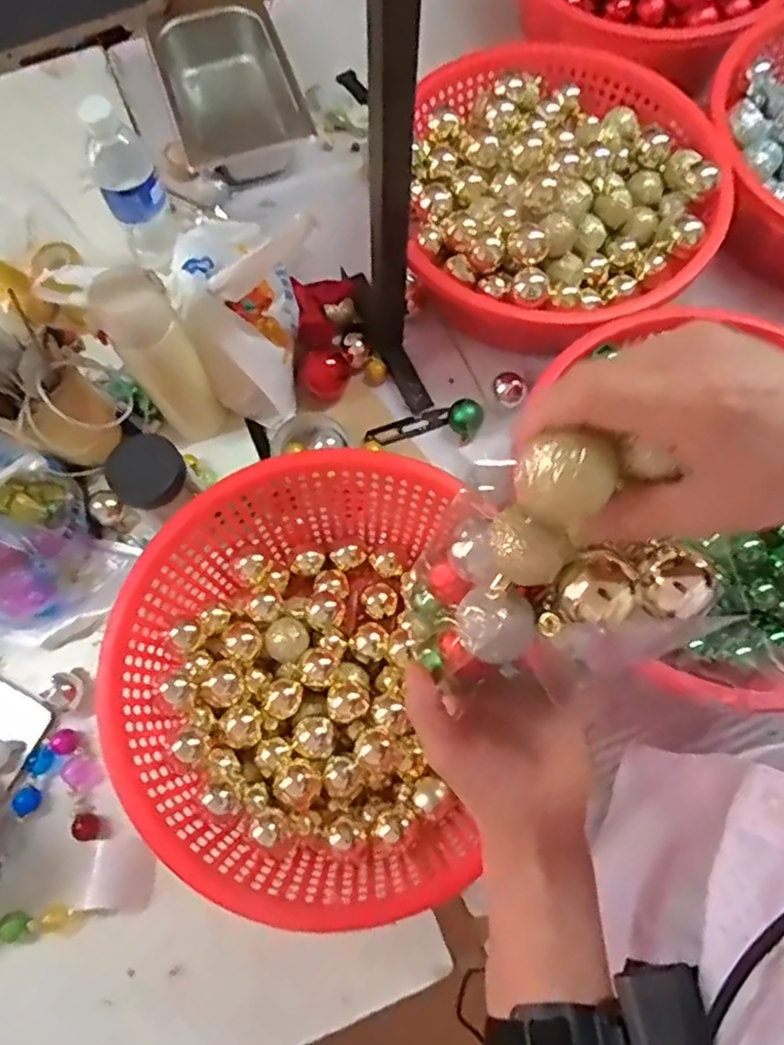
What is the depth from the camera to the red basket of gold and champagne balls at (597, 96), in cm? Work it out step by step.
Edges: (412, 222), (731, 222)
Physical span across the view ≈ 35.3 cm
Span in the image = 731 - 412 = 319 px
Focal length ≈ 670 px
Distance from the camera = focal length × physical span / span in the image = 670 × 35.3 / 319 = 74.1 cm
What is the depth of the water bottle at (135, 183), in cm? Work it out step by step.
Edges: (83, 99), (172, 259)
Physical span across the view ≈ 19.1 cm
Span in the image = √((172 - 83)² + (259 - 99)²) = 183 px
Distance from the camera = focal length × physical span / span in the image = 670 × 19.1 / 183 = 69.9 cm
